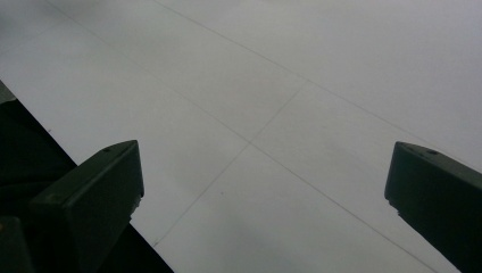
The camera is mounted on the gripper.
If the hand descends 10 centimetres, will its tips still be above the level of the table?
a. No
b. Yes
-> a
